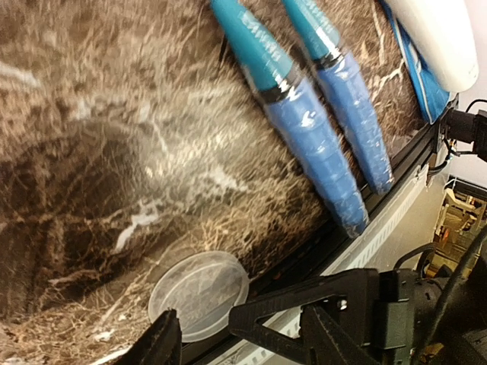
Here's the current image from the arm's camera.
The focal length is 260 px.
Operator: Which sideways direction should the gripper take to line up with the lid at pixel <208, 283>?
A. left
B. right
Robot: A
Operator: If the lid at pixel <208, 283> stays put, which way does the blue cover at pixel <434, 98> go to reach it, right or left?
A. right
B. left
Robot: B
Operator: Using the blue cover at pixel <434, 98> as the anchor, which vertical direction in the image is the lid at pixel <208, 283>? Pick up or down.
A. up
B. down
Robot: B
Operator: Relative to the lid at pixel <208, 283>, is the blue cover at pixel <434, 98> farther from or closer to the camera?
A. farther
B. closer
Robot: A
